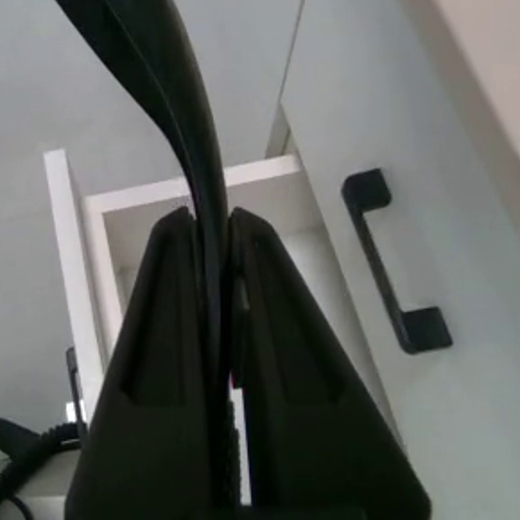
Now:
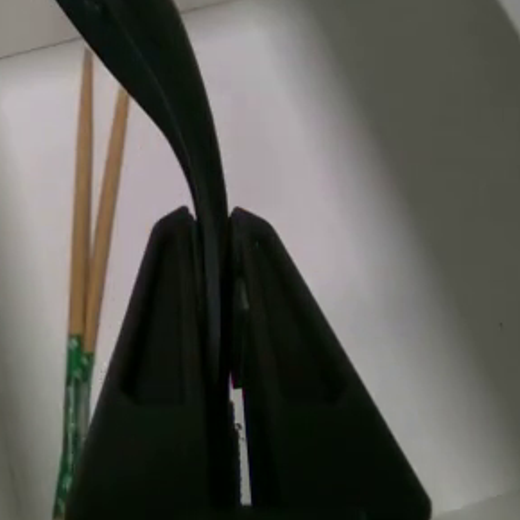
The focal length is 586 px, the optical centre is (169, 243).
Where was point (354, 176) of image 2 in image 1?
[348, 344]
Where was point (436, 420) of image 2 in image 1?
hidden
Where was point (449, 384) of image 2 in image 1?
hidden
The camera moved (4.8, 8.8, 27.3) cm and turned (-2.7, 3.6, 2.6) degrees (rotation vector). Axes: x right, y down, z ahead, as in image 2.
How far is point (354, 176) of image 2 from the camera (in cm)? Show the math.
In image 1: (348, 344)
Lens distortion: small
Corrected for the turn = (348, 344) rotated by (2.7, -3.6, -2.6) degrees = (311, 307)
Shift in y = 307 − 176 = 131 px
Pixels from centre = 307 − 243 = 64 px
Depth = (focal length × move down − pixels from centre × move ahead) / shift = (586 × 8.8 − 64 × 27.3) / 131 = (5156.8 − 1747.2) / 131 = 3409.6 / 131 = 26.0 cm
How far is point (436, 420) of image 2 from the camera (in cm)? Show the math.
In image 1: hidden, so can't triangulate
Depth by eye ≈ 22.6 cm
